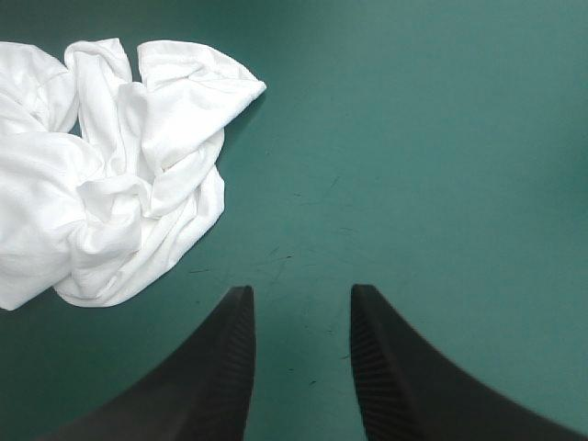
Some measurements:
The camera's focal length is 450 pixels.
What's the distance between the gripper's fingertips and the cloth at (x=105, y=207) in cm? Around 27.3 centimeters, I'd say.
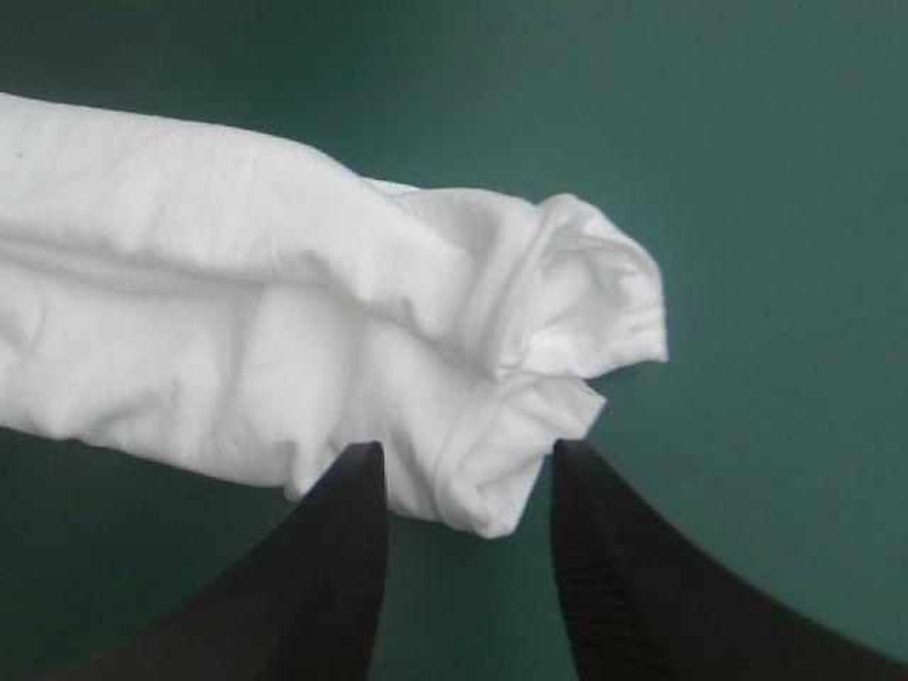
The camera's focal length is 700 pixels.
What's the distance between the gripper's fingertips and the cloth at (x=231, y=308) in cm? Around 15.2 centimeters, I'd say.
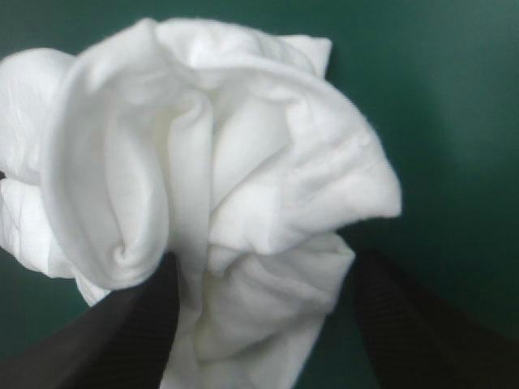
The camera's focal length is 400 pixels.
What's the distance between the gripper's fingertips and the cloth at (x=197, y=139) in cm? Around 4.9 centimeters, I'd say.
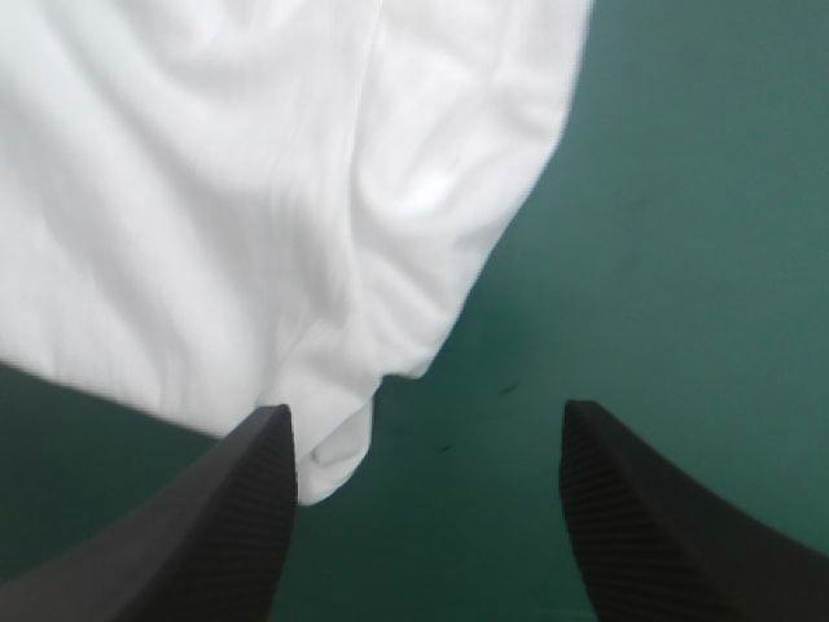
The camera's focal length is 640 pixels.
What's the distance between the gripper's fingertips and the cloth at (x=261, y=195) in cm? Around 13.7 centimeters, I'd say.
